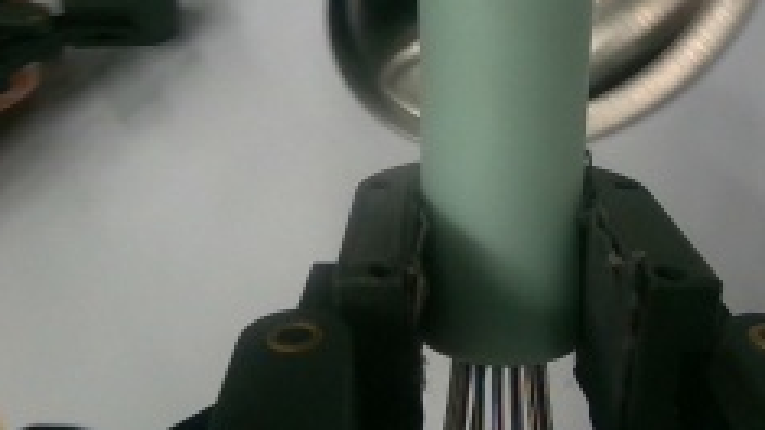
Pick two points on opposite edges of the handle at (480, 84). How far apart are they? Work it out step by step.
Actual size ≈ 2.1 cm
Edges: (421, 84), (587, 84)
Size in pixels = 587 − 421 = 166 px
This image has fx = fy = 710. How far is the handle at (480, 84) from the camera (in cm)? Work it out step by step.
Depth = focal length × actual size / size in pixels = 710 × 2.1 / 166 = 9.0 cm
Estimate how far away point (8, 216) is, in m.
0.291
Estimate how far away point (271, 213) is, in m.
0.237
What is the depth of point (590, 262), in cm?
9.1
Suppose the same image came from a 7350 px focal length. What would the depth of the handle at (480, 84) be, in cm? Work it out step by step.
Depth = focal length × actual size / size in pixels = 7350 × 2.1 / 166 = 93.0 cm
